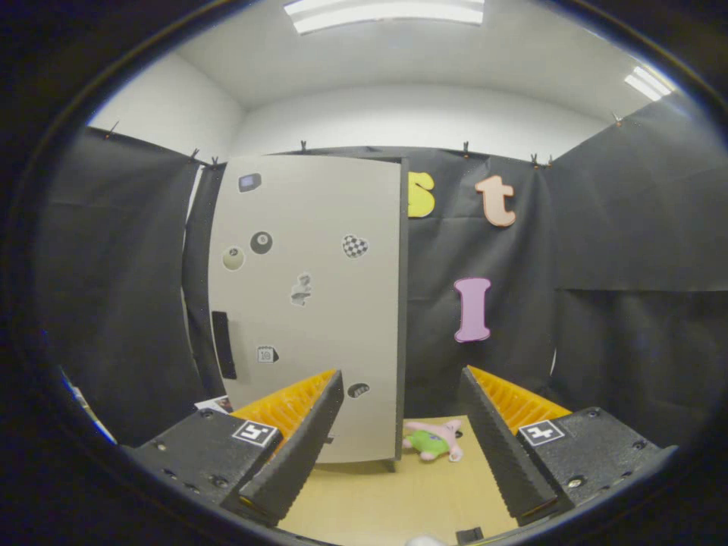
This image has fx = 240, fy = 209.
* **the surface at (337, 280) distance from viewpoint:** 443 millimetres.
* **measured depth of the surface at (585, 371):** 602 millimetres.
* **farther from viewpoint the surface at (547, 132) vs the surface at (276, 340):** The surface at (547, 132).
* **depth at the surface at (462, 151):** 968 millimetres.
